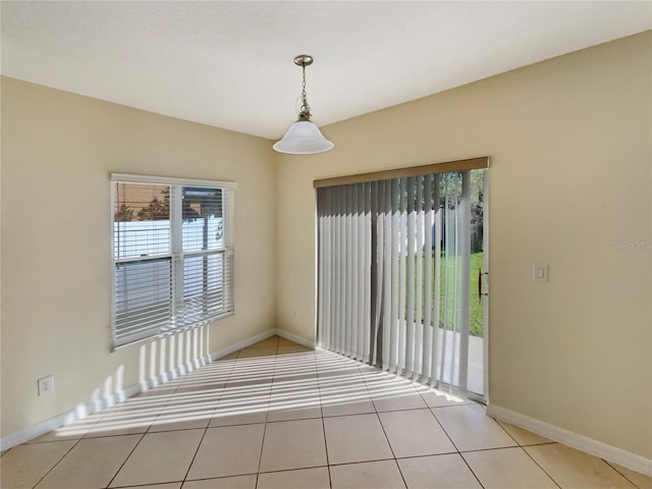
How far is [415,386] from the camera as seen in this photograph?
113 inches

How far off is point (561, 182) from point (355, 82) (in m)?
1.54

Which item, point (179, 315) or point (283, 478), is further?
point (179, 315)

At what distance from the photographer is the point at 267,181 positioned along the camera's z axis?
156 inches

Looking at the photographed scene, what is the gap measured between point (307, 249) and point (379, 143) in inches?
56.4

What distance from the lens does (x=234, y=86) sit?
240 centimetres

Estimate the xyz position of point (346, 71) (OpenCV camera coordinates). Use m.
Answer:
(0.14, -1.16, 2.18)

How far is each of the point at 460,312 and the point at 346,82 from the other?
1.98 m

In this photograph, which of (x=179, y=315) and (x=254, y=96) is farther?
(x=179, y=315)

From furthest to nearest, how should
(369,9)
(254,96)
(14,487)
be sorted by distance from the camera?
(254,96)
(14,487)
(369,9)

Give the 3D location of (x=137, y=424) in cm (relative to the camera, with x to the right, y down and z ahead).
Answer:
(-140, 133, 242)

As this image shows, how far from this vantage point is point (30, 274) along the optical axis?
2234 mm

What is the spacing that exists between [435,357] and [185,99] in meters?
2.97

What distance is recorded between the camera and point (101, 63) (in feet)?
6.68

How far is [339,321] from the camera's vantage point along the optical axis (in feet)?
11.7

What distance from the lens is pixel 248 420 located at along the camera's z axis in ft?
8.05

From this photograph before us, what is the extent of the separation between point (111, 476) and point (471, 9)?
318 centimetres

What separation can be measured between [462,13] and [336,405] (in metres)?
2.70

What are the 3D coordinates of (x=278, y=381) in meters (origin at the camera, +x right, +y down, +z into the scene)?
(-0.44, 1.27, 3.03)

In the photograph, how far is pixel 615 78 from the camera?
1892 mm

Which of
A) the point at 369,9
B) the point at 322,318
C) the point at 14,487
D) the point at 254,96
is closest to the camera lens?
the point at 369,9

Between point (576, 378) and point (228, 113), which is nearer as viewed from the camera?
point (576, 378)

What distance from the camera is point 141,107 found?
2771 mm
